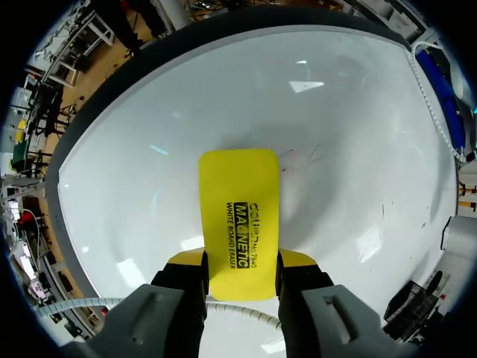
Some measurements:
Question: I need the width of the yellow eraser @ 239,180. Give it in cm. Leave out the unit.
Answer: 4.4

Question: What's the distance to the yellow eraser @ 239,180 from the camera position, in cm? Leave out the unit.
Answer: 8.8

